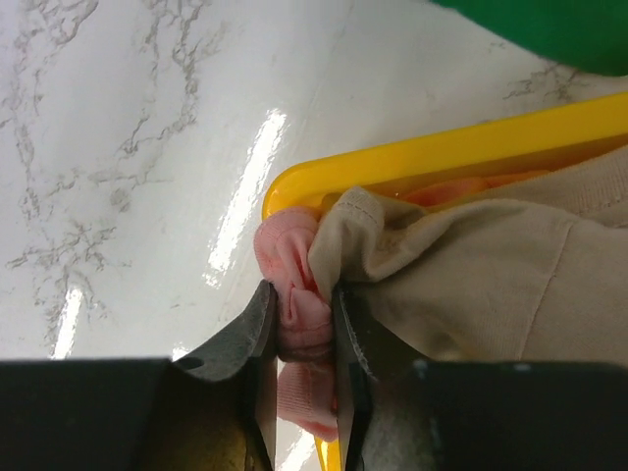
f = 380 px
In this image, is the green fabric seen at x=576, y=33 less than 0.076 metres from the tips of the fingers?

no

